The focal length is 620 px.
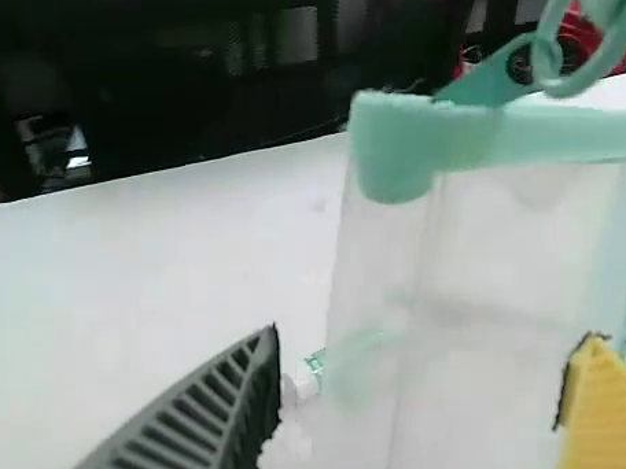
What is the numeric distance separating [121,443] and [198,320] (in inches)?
11.96

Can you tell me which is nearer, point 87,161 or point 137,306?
point 137,306

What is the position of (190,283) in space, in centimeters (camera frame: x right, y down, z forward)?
(-8.3, 3.3, 42.0)

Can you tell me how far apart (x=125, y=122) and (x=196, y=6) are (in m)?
0.180

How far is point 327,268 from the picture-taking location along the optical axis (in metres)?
0.424

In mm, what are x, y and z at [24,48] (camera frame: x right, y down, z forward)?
(-683, -440, 1466)

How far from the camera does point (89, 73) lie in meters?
0.610

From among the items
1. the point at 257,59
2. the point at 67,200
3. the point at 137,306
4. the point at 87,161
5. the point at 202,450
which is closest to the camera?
the point at 202,450

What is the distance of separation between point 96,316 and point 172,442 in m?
0.331

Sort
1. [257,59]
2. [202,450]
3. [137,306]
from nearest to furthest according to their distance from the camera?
1. [202,450]
2. [137,306]
3. [257,59]

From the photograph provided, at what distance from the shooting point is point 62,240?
0.465m

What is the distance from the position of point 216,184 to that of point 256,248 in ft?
0.309

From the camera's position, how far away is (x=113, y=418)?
34.0cm

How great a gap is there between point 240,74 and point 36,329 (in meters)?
0.344

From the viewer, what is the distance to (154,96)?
64.3 cm

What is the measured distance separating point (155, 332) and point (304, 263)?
10.8 centimetres

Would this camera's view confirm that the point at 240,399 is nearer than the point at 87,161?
Yes

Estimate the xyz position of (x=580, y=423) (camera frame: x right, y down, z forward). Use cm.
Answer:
(4.4, 3.1, 10.4)

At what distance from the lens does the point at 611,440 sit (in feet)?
0.322

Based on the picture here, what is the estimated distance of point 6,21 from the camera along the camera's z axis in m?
1.389

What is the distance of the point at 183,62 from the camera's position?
60.7 centimetres

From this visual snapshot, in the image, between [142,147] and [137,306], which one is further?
[142,147]

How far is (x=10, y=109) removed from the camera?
157.2cm
